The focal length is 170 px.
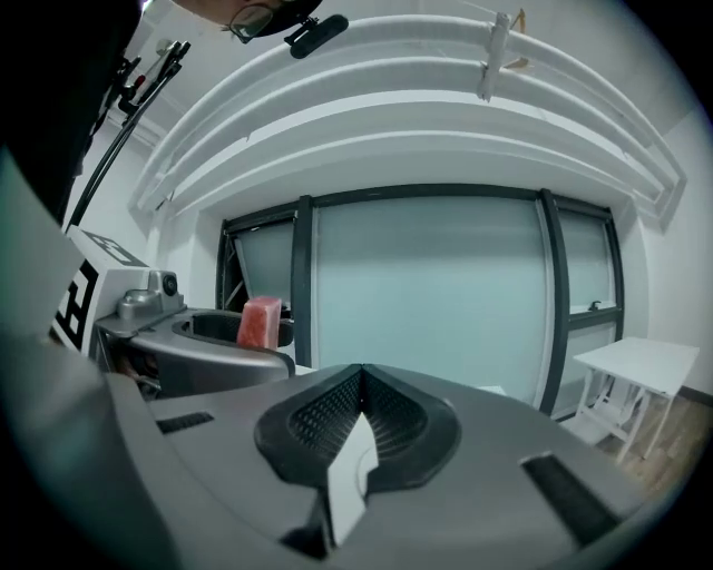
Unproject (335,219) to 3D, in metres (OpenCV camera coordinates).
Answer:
(-0.149, -0.414, 1.019)

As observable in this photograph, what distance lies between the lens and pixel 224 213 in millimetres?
1094

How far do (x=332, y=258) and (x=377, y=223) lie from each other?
0.34 metres

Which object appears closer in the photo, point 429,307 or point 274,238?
point 429,307

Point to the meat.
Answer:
(260, 324)

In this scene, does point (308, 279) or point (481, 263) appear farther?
point (308, 279)

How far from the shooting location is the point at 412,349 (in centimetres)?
88.6

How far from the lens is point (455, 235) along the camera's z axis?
832 mm

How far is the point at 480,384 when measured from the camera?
2.523 ft

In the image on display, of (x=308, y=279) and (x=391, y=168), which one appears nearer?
(x=391, y=168)

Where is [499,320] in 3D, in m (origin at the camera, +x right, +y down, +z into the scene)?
(0.766, 0.191, 0.754)

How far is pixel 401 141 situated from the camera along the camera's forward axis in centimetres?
61.8

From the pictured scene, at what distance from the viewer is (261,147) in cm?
72.8

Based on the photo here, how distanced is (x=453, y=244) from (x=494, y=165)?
0.46 metres

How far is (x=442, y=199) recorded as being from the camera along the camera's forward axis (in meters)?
0.85

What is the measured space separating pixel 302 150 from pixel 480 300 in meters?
1.27

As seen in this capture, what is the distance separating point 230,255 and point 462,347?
6.154ft

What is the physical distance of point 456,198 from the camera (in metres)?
0.83
